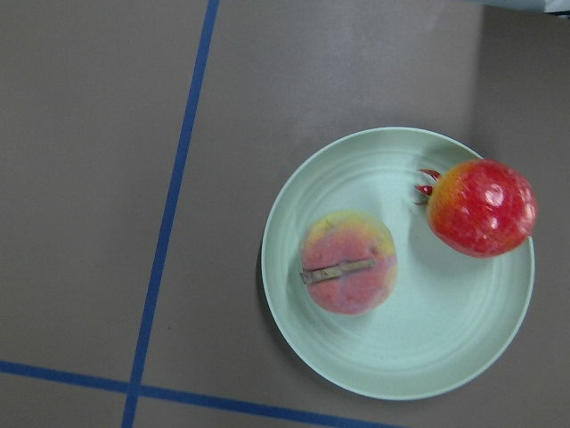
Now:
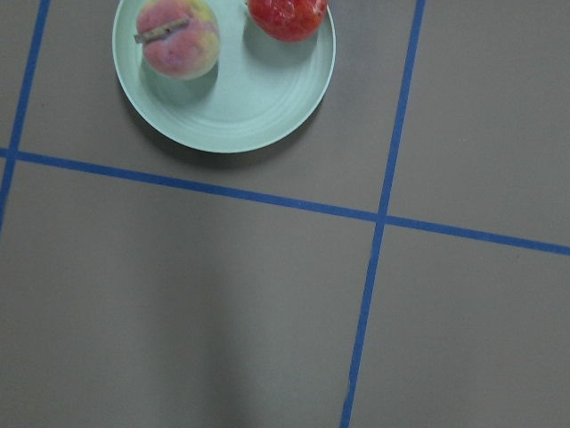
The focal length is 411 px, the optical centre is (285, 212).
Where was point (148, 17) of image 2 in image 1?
[321, 255]
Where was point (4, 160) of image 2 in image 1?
[124, 396]
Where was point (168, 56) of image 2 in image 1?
[345, 301]
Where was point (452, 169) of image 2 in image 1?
out of view
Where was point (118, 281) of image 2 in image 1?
out of view
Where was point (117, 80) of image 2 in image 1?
[257, 295]
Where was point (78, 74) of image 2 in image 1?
[212, 289]
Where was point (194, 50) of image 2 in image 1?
[378, 293]
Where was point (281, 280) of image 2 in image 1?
out of view
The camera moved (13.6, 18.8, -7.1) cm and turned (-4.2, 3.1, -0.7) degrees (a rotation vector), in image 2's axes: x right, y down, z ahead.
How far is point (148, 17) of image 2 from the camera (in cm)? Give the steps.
In image 1: (321, 255)
Lens distortion: small
Corrected for the turn = (321, 255) rotated by (4.2, -3.1, 0.7) degrees = (298, 225)
Shift in y = 225 − 17 = 208 px
Pixels from centre = 225 − 212 = 13 px
Depth = (focal length × move down − pixels from centre × move ahead) / shift = (411 × 18.8 − 13 × (-7.1)) / 208 = (7726.8 − (-92.3)) / 208 = 7819.1 / 208 = 37.6 cm
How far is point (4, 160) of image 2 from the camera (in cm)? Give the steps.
In image 1: (124, 396)
Lens distortion: small
Corrected for the turn = (124, 396) rotated by (4.2, -3.1, 0.7) degrees = (101, 363)
Shift in y = 363 − 160 = 203 px
Pixels from centre = 363 − 212 = 151 px
Depth = (focal length × move down − pixels from centre × move ahead) / shift = (411 × 18.8 − 151 × (-7.1)) / 203 = (7726.8 − (-1072.1)) / 203 = 8798.9 / 203 = 43.3 cm
